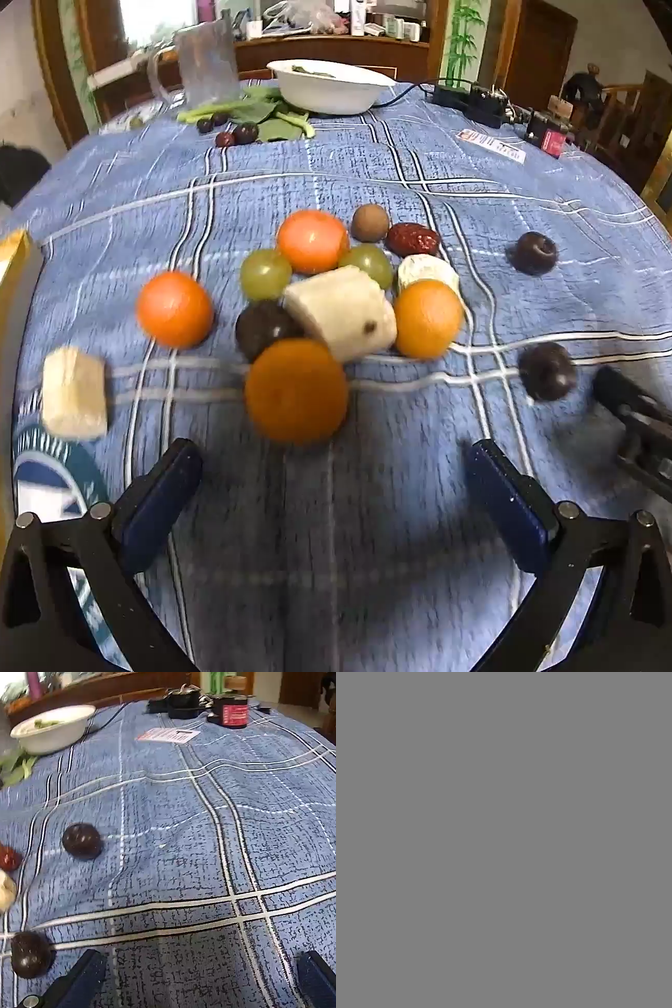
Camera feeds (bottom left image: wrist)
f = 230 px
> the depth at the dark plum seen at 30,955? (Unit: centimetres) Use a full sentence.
The distance from the camera to the dark plum seen at 30,955 is 9.8 centimetres.
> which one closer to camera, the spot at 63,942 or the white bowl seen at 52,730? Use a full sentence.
Of the spot at 63,942 and the white bowl seen at 52,730, the camera is closer to the spot at 63,942.
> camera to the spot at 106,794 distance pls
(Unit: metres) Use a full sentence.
Along the camera's viewing axis, the spot at 106,794 is 0.217 metres out.
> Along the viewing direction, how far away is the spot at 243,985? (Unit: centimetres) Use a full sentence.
From the viewpoint of this photo, the spot at 243,985 is 9.0 centimetres away.
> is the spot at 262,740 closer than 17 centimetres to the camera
No
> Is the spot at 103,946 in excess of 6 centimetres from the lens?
Yes
